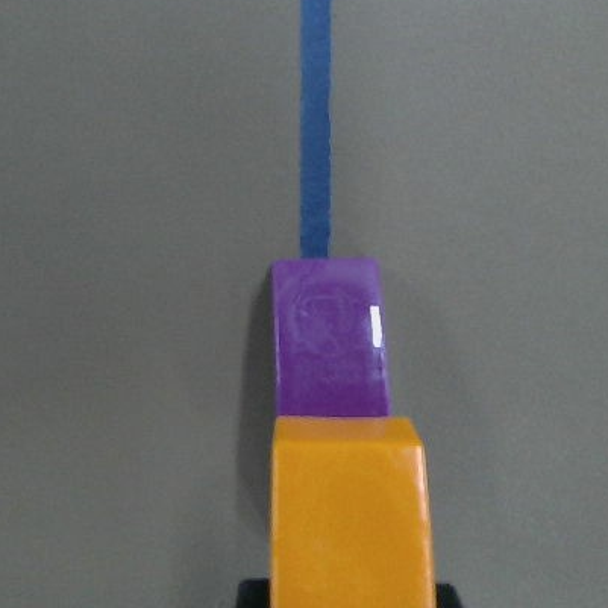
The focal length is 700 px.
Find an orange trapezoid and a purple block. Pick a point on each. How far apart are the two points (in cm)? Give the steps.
Orange trapezoid: at (351, 511), depth ≈ 14.2 cm
Purple block: at (328, 334), depth ≈ 19.5 cm
Gap across the image ≈ 2.9 cm
Depth gap = 19.5 - 14.2 = 5.3 cm
Total distance = √(gap across the image² + depth gap²) = √(2.9² + 5.3²) = 6.0 cm
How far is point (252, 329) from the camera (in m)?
0.225
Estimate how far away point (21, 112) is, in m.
0.225
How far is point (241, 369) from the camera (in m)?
0.224
